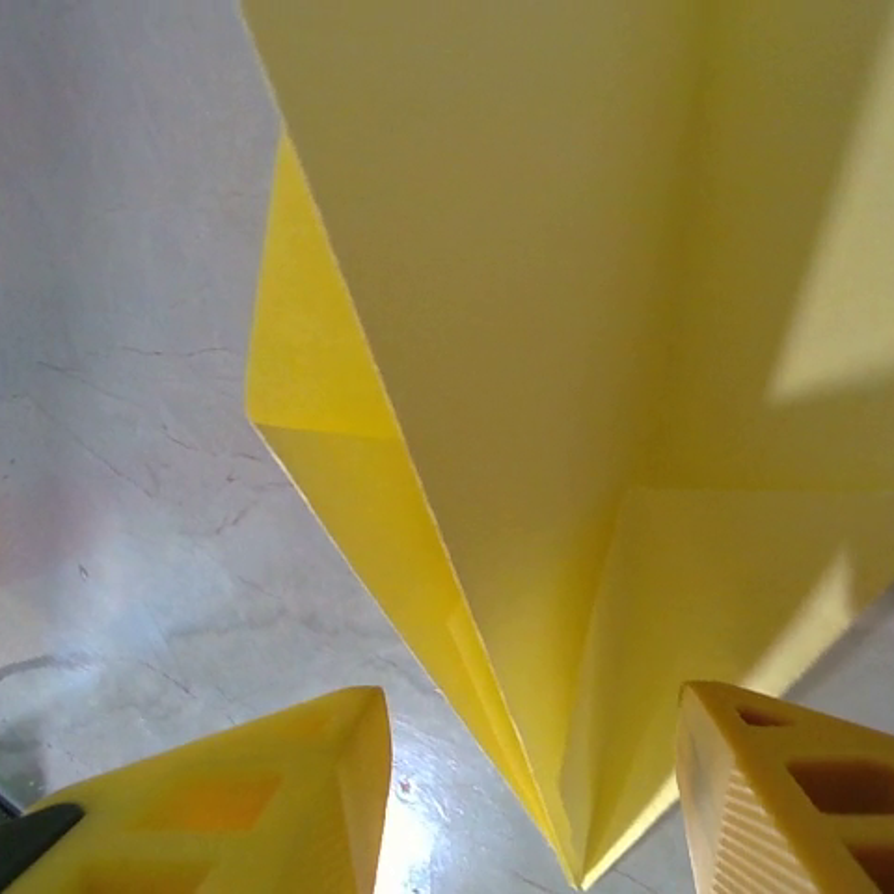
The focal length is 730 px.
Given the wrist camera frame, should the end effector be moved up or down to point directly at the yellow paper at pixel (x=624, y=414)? Up.
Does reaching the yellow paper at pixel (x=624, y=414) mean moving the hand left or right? Right.
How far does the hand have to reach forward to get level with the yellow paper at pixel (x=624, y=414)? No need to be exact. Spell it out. Three centimetres.
